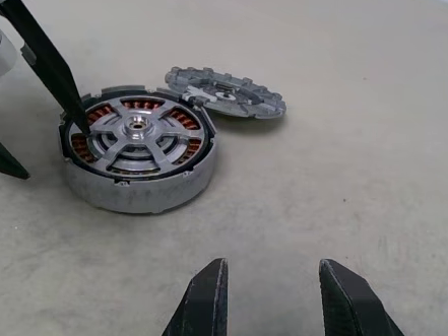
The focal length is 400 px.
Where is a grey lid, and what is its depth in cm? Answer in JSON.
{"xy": [233, 96], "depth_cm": 27.9}
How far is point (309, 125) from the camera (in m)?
0.30
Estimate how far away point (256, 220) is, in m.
0.23
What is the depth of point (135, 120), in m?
0.23
